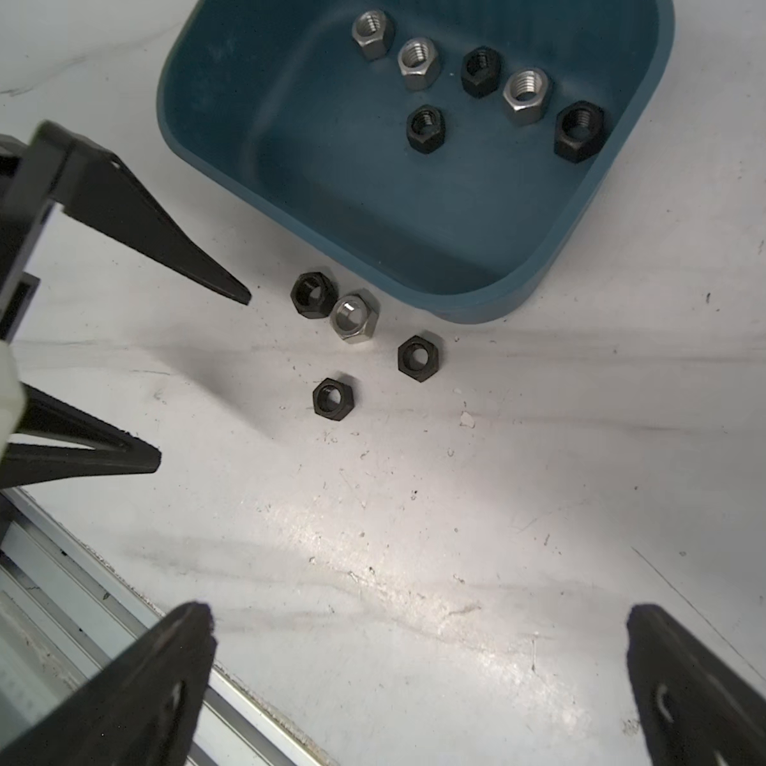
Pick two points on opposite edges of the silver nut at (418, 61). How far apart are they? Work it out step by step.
Real size ≈ 3.0 cm
Edge pixels: (412, 39), (427, 87)
Size in the image = √((427 - 412)² + (87 - 39)²) = 50 px
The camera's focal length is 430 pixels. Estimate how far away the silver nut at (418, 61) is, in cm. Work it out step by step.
Depth = focal length × real size / size in the image = 430 × 3.0 / 50 = 25.8 cm
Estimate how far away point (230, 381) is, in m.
0.279
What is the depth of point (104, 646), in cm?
27.5
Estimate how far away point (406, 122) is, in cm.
27.1
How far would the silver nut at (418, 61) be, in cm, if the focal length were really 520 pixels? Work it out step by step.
Depth = focal length × real size / size in the image = 520 × 3.0 / 50 = 31.2 cm
